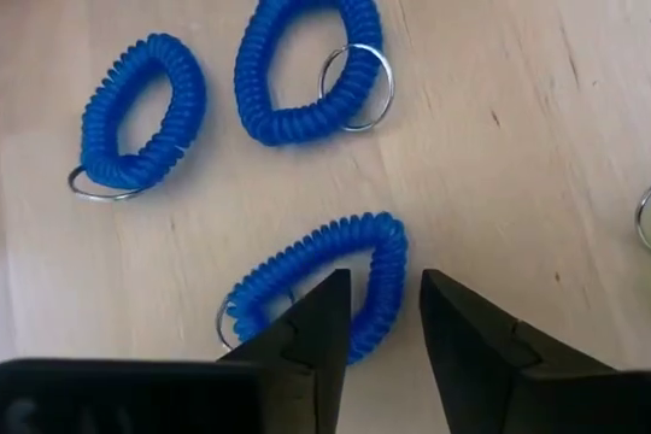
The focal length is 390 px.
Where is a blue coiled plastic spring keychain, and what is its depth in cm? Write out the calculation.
Position in the image: (159, 54)
Endpoints: (89, 200), (187, 49)
Apparent span = sqrt((187 - 89)^2 + (200 - 49)^2) = 180 px
Actual span: about 6.2 cm
Depth = focal length * actual span / apparent span = 390 * 6.2 / 180 = 13.4 cm
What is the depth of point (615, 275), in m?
0.098
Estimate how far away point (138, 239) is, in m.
0.128
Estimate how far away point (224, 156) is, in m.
0.126
